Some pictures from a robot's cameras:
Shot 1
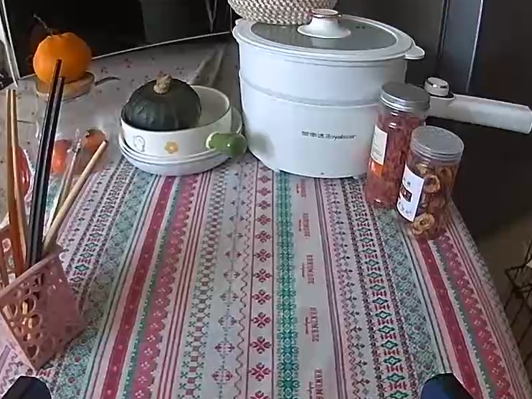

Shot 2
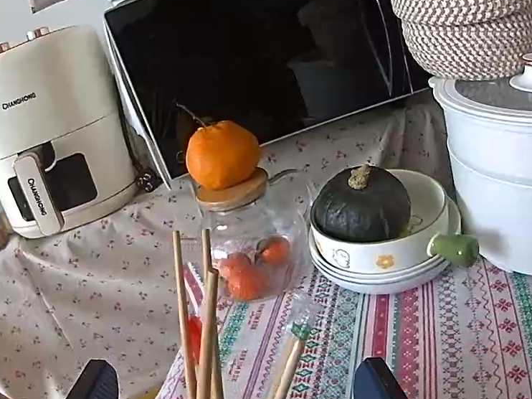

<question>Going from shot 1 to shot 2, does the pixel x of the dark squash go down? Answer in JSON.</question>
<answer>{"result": "no"}</answer>
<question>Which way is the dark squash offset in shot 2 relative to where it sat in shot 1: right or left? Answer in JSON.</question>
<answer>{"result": "right"}</answer>
